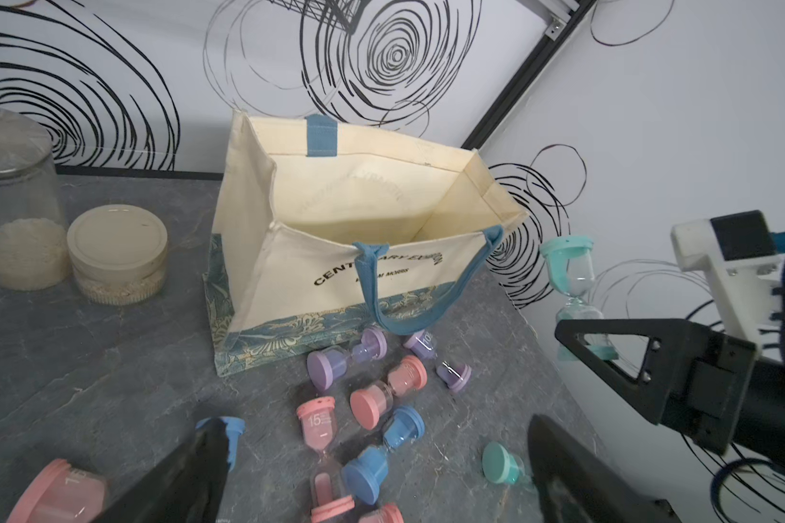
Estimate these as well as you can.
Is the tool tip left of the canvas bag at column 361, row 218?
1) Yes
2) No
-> 2
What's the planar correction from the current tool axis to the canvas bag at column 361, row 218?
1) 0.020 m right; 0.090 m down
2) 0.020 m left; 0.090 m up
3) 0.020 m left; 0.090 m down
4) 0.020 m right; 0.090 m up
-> 3
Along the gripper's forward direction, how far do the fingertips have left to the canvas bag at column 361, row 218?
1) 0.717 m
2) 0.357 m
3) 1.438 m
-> 2
